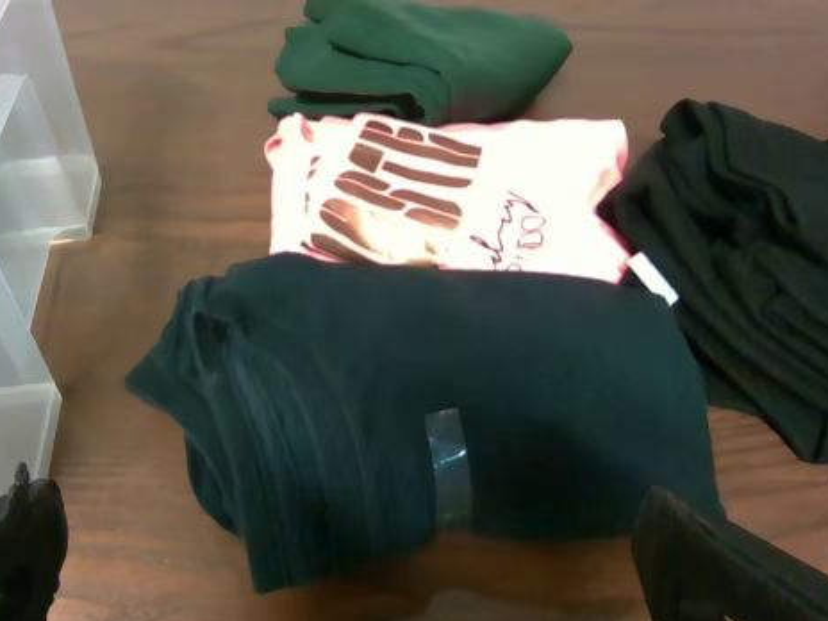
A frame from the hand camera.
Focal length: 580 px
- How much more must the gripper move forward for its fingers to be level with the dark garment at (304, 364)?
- 4.5 inches.
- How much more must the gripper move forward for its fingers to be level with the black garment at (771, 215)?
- 6.5 inches.
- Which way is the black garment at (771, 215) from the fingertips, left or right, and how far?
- Right by 6.9 inches.
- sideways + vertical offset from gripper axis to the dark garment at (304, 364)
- Left by 0.7 inches and down by 1.3 inches.
